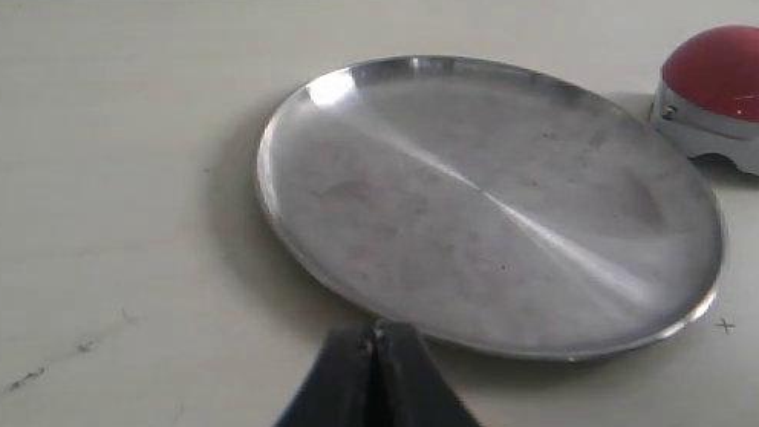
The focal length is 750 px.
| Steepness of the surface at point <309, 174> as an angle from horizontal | 6 degrees |
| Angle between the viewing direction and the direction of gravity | 50 degrees |
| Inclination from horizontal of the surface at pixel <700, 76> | 62 degrees |
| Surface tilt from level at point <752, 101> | 61 degrees |
